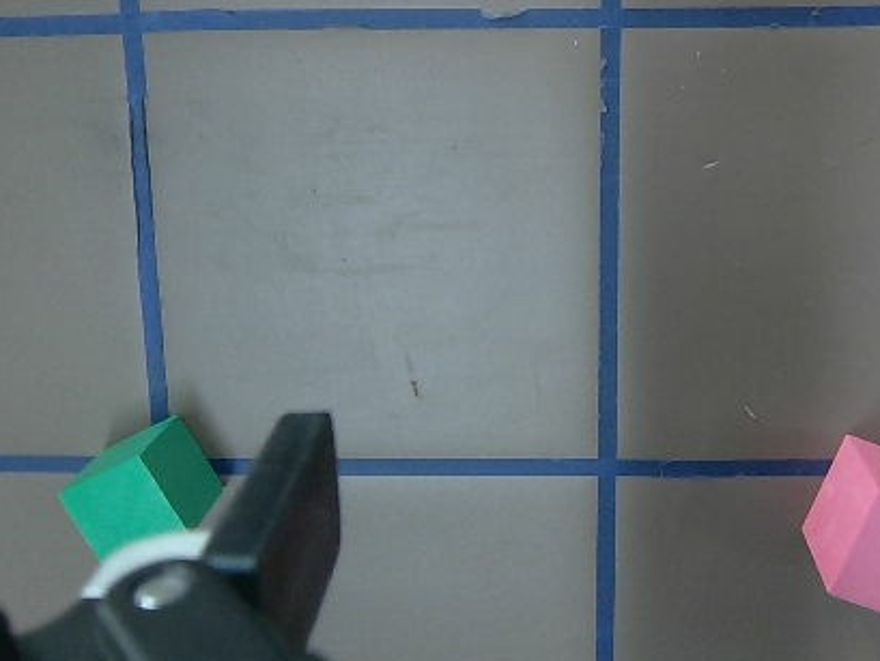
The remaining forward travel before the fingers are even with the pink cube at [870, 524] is 281 millimeters.
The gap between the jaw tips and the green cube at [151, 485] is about 399 millimeters.
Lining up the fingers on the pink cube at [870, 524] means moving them 125 millimeters right and 180 millimeters down.
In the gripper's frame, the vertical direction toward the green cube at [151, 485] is down.
